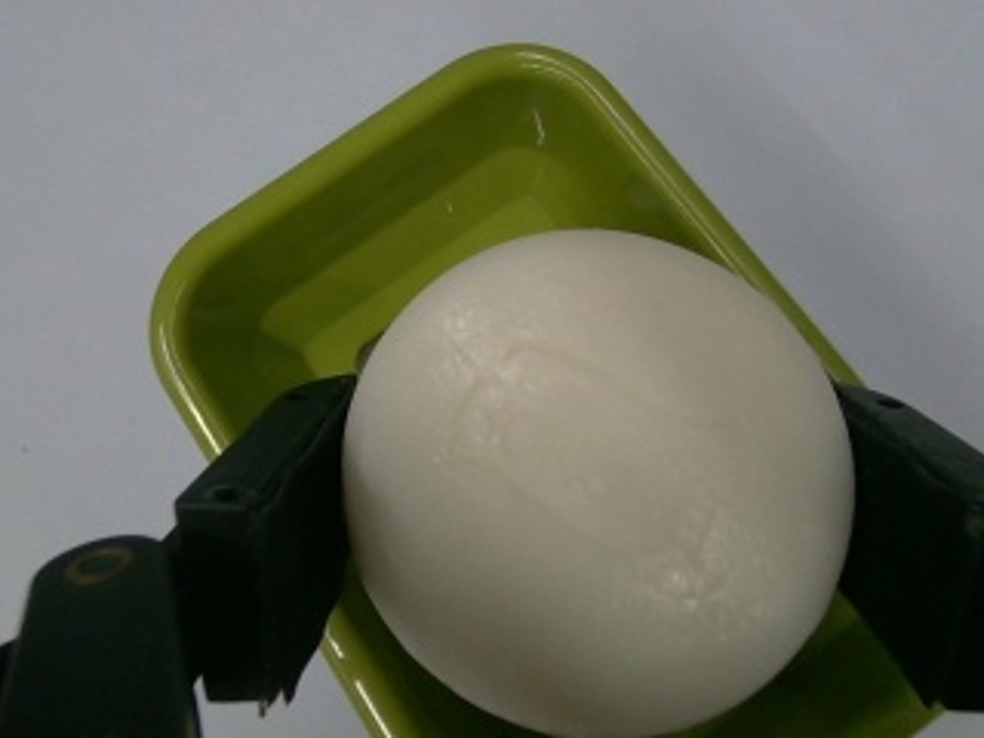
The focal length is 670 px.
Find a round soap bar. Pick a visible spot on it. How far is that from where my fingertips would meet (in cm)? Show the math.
Where the fingertips would meet: at (568, 407), depth ~ 11.2 cm
Round soap bar: at (601, 453), depth ~ 6.8 cm
Ahead = object depth - fingertip depth = 6.8 - 11.2 = -4.4 cm
Right of the fingertips ~ 0.0 cm
Down from the fingertips ~ 0.2 cm
Distance = sqrt(ahead**2 + right**2 + down**2) = sqrt((-4.4)**2 + 0.0**2 + 0.2**2) = 4.4 cm
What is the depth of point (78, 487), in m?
0.15
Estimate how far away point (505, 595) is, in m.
0.07
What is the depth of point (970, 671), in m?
0.07
